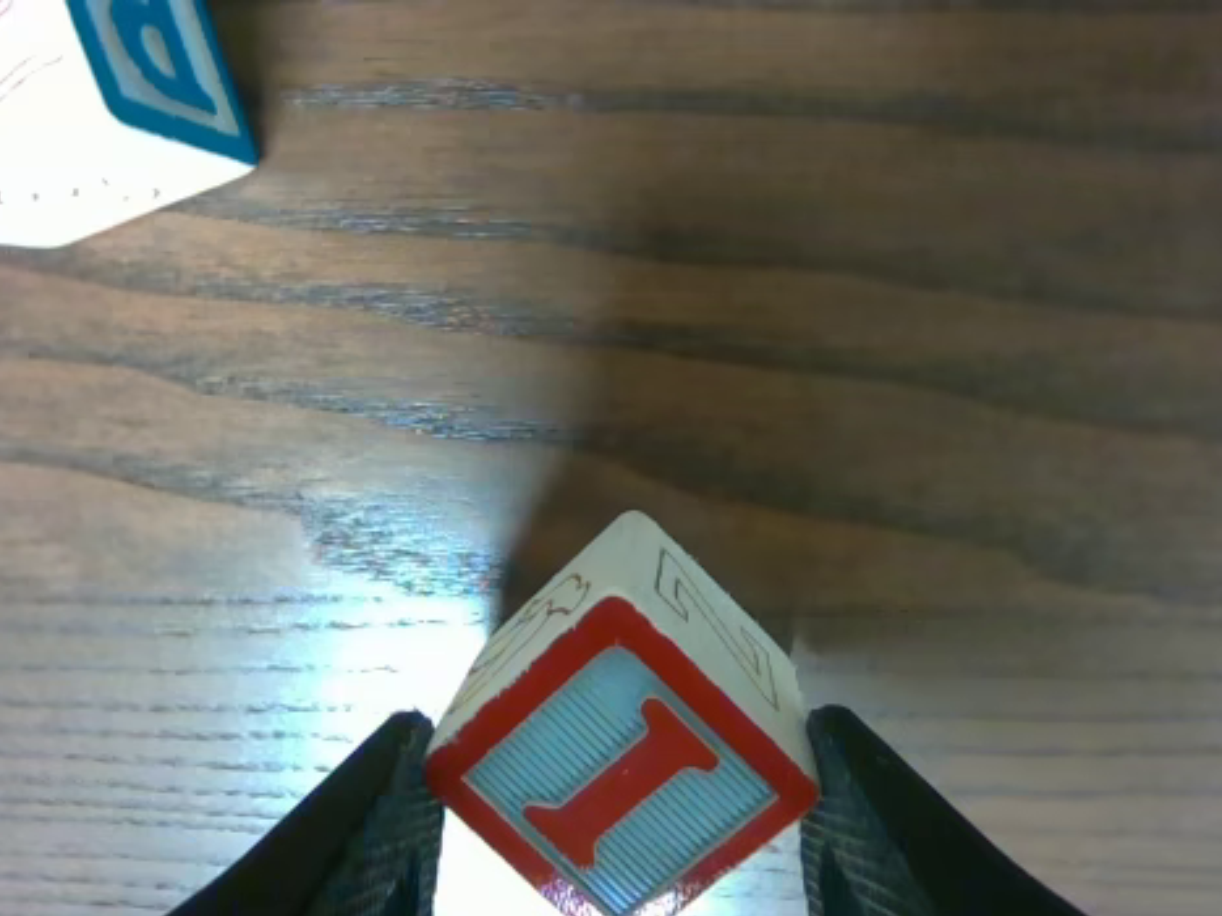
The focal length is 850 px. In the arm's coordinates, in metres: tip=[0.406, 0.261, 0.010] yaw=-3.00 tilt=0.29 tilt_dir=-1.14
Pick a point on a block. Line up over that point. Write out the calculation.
Block: at (618, 747)
Going straight down, the gripper lands at: (604, 779)
Error right in the image ~ 0.002 m
Error up in the image ~ 0.010 m
Image right, in the arm's axes = (cos(yaw), sin(yaw)) = (cos(-3.00), sin(-3.00)) = (-0.990, -0.141)
Image up, in the arm's axes = (-sin(yaw), cos(yaw)) = (0.141, -0.990)
Move = error right * image right + error up * image up = 0.002 * (-0.990, -0.141) + 0.010 * (0.141, -0.990) = (-0.001, -0.010) m
Goal = tip + move = (0.406, 0.261) + (-0.001, -0.010) = (0.405, 0.251) m
Length of the move = sqrt((-0.001)**2 + (-0.010)**2) = 0.010 m
Lined up before the move (within 0.02 m)? 0.010 < 0.02, so yes
